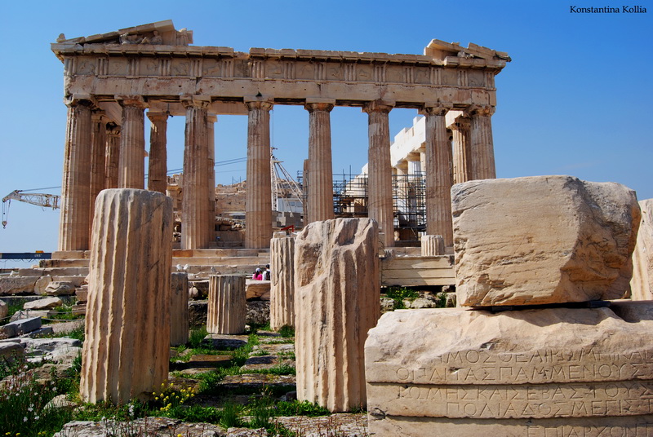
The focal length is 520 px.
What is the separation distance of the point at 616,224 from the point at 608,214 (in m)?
0.09

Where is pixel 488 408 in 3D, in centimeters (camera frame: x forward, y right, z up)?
(350, 109, -128)

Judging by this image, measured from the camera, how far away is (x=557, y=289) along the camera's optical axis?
3566 millimetres

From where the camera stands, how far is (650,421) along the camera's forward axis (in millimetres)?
3434

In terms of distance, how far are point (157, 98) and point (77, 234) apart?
6424 millimetres

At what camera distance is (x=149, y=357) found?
555cm

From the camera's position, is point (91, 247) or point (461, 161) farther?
point (461, 161)

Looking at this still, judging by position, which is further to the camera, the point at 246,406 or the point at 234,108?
the point at 234,108

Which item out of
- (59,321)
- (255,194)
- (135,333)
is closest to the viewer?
(135,333)

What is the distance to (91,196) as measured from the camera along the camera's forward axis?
72.6 ft

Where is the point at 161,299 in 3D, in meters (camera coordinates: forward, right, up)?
(5.76, -1.82, -0.90)

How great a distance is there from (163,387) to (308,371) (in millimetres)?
1610

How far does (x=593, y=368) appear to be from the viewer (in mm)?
3441

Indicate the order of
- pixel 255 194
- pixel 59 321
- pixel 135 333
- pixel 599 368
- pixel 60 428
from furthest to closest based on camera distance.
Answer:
pixel 255 194 → pixel 59 321 → pixel 135 333 → pixel 60 428 → pixel 599 368

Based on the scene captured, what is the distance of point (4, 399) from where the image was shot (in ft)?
16.4

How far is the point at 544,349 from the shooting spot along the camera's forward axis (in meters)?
3.48

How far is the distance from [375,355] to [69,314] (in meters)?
11.3

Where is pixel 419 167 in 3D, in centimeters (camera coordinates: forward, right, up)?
(3192, 567, 312)

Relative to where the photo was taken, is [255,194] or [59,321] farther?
[255,194]

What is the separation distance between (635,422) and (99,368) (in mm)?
4777

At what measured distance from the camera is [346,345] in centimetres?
507

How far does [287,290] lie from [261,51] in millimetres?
14187

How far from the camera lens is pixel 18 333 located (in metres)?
9.31
